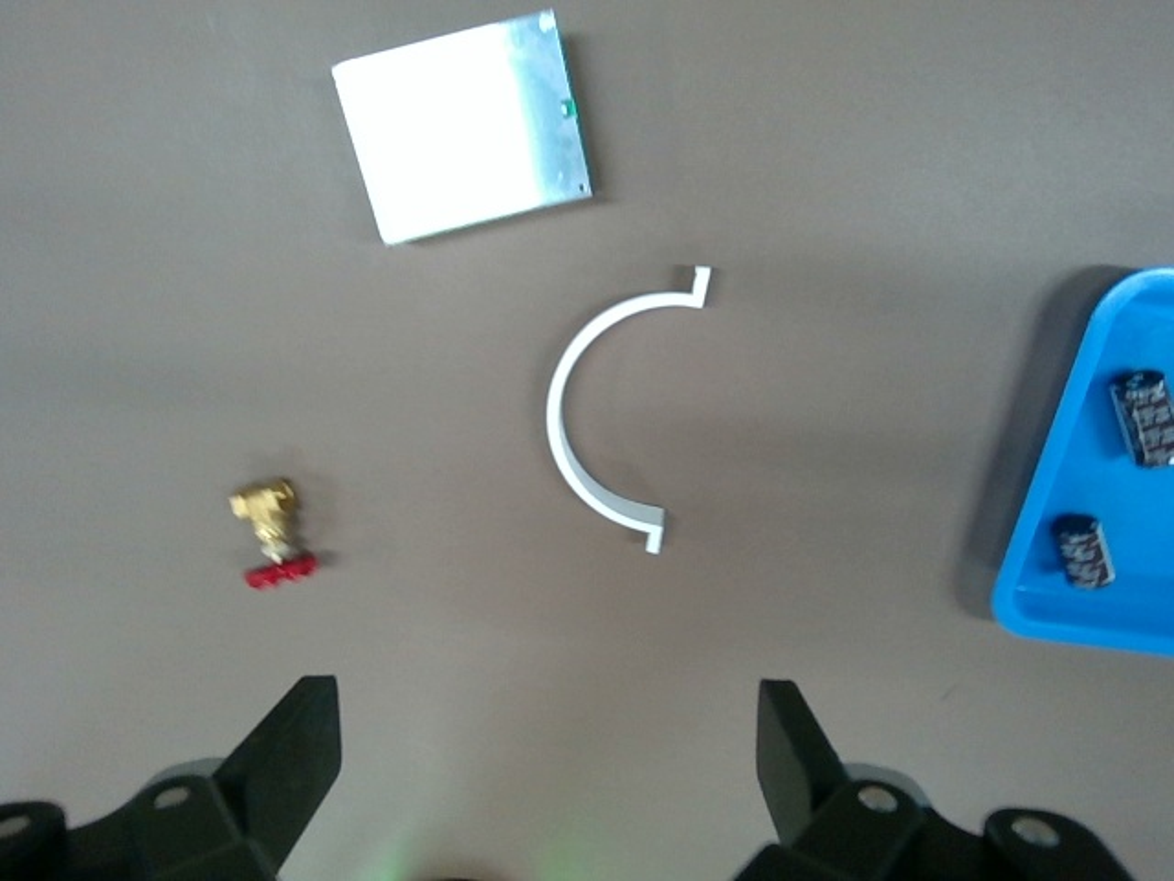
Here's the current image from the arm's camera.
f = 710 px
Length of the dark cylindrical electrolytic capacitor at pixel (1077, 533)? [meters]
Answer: Approx. 0.053 m.
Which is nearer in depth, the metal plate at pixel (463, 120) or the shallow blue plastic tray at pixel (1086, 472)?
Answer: The metal plate.
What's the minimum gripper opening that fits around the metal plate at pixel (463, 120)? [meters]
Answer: Approx. 0.129 m.
